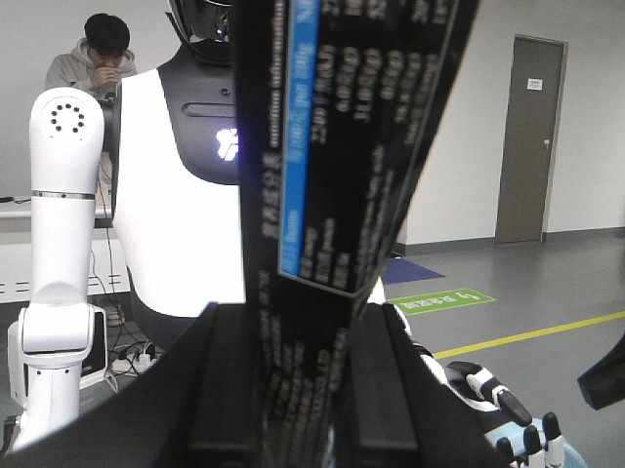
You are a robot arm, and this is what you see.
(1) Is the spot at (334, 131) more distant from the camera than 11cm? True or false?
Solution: False
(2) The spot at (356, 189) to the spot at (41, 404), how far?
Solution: About 76.8cm
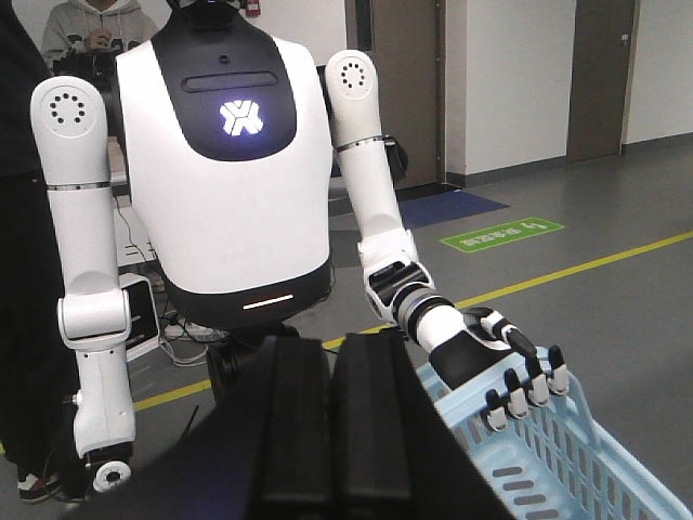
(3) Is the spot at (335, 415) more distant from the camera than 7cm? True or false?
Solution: True
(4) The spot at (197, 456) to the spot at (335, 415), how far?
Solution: About 2.5cm
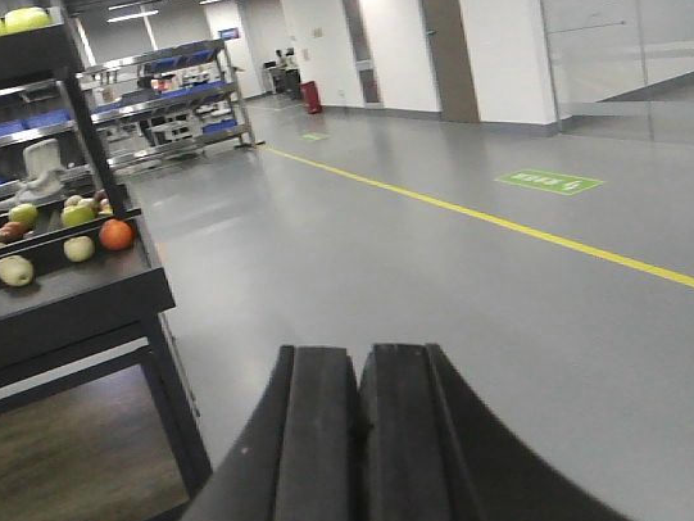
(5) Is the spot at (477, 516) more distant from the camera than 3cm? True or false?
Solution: True
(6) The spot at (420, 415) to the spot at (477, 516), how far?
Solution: About 2.2cm
